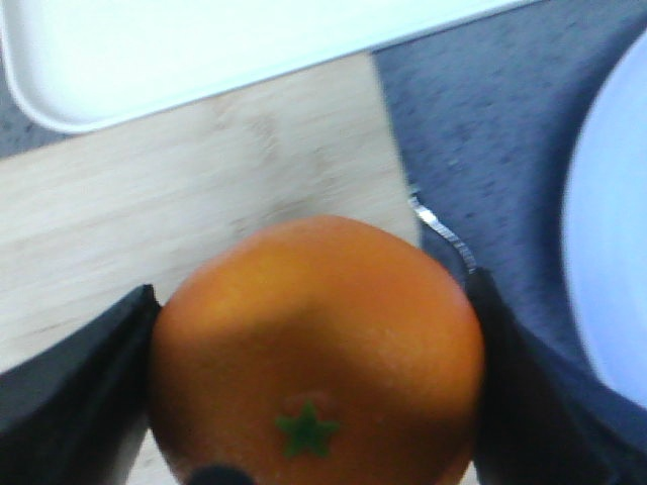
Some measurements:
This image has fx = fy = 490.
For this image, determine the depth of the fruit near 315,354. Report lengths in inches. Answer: 3.3 inches
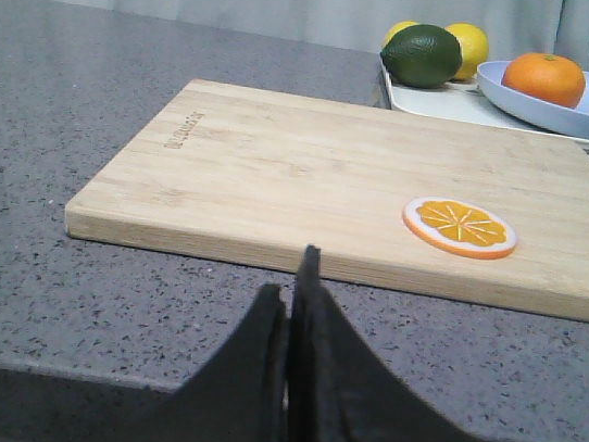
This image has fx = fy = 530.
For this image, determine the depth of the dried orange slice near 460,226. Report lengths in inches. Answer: 10.9 inches
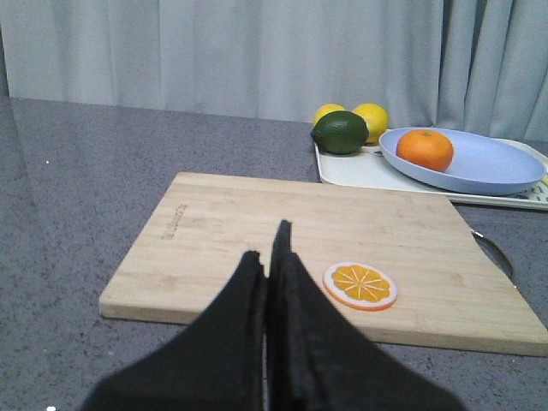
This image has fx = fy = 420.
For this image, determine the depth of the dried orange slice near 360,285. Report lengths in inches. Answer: 13.2 inches
